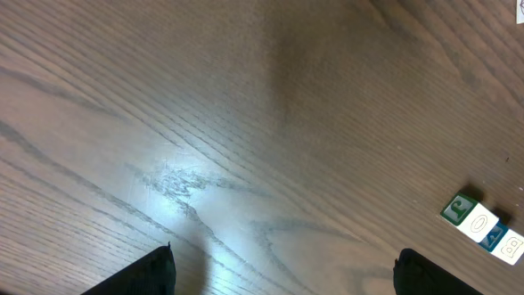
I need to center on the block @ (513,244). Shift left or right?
Right.

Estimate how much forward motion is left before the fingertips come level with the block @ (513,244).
14.2 cm.

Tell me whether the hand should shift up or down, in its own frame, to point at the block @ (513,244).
Down.

